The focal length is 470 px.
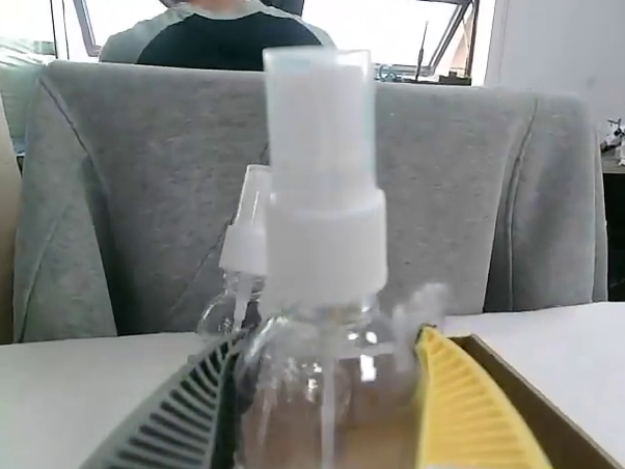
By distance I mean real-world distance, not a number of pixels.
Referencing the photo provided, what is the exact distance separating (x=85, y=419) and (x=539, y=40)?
89.61 inches

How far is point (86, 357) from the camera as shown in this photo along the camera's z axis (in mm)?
319

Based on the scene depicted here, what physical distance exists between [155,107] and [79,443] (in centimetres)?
21.5

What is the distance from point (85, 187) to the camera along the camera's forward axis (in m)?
0.343

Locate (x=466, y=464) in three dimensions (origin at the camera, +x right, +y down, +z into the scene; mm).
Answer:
(26, 38, 78)

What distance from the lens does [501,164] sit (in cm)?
38.3

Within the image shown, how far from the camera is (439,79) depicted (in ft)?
6.771

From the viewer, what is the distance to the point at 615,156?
1.779 m

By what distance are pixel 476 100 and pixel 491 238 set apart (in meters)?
0.114

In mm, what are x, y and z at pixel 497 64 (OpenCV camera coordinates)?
(793, -726, 2025)

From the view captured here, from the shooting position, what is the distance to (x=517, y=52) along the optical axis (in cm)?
202.1

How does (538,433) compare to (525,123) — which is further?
(525,123)

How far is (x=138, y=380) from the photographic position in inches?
11.65

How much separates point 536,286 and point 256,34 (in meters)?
0.516

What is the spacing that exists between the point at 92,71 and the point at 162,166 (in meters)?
0.078

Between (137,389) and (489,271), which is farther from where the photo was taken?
(489,271)

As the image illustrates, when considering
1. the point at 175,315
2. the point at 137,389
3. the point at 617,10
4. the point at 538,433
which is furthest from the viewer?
the point at 617,10

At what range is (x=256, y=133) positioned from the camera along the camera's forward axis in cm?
33.4

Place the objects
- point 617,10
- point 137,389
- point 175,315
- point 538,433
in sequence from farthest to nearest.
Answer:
1. point 617,10
2. point 175,315
3. point 137,389
4. point 538,433

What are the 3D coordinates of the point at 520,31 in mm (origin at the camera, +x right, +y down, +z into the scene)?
(880, -858, 2001)

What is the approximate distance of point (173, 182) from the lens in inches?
13.46

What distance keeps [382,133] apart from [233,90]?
0.364 ft
